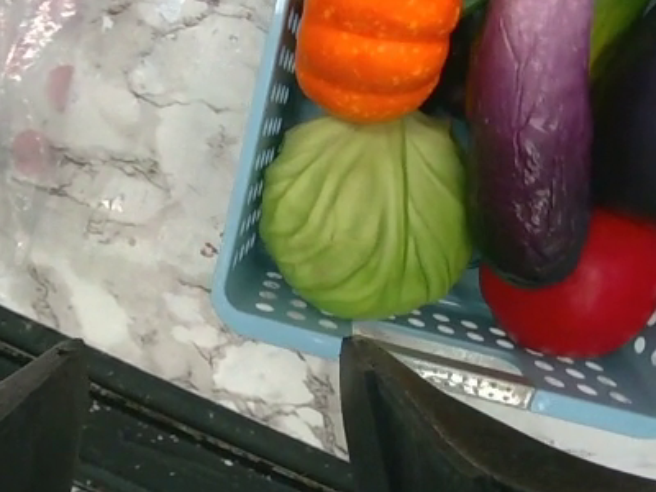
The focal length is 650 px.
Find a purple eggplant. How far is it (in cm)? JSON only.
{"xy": [528, 71], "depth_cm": 21.7}
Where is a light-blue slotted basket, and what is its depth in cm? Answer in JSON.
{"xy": [646, 391], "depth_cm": 28.5}
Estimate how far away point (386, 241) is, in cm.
25.7
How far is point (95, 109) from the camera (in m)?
0.351
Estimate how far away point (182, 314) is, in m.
0.374
